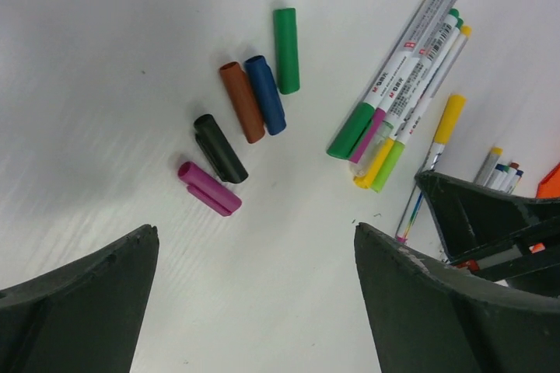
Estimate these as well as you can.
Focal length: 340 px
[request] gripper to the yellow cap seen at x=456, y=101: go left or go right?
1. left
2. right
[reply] 2
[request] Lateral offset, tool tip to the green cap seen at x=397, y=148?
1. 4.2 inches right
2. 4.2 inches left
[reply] 1
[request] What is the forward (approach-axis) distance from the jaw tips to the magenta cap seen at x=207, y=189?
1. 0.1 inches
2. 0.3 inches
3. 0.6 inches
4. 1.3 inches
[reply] 4
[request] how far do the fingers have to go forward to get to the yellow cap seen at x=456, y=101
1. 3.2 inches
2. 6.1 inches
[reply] 2
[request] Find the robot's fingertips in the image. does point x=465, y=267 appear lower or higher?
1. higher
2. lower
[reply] 2
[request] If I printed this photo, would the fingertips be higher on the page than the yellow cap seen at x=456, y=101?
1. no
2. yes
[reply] 1
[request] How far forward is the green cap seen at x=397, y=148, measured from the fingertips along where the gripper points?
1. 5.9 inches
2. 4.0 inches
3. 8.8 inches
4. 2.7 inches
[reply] 2
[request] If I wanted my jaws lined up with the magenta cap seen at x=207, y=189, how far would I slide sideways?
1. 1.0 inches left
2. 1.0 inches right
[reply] 1
